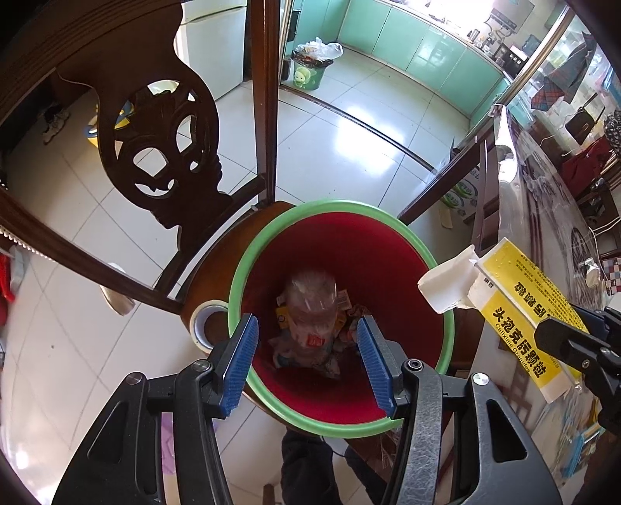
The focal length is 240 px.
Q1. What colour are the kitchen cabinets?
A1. Light turquoise green

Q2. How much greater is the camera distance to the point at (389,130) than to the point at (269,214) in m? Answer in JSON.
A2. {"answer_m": 0.817}

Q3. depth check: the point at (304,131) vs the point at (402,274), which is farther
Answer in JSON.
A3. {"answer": "point at (304,131)"}

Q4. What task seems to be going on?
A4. Someone seems to be putting rubbish, such as an empty box, into a bin.

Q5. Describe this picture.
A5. A gripper's two jaws with blue pads are over a round bin on a wooden chair, with another gripper holding a yellow and white box at the right and a tiled kitchen behind.

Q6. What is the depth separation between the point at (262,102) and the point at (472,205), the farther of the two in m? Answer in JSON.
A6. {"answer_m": 0.789}

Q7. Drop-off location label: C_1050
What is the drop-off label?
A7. C_1050

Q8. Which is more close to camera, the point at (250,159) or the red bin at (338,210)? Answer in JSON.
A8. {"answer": "red bin at (338,210)"}

